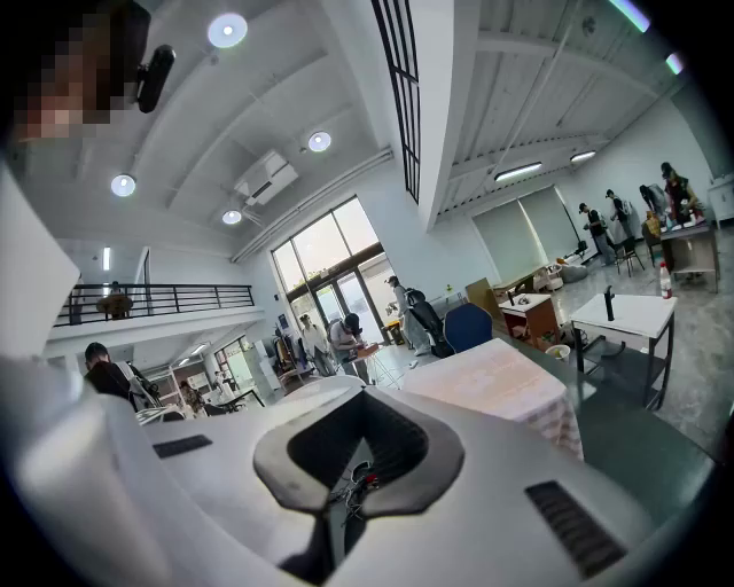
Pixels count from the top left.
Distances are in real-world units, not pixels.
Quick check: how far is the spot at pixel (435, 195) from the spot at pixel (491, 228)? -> Close to 2.46 m.
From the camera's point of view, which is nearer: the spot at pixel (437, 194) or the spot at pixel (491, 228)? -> The spot at pixel (437, 194) is nearer.
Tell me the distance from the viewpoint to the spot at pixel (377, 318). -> I'd estimate 4.74 m.
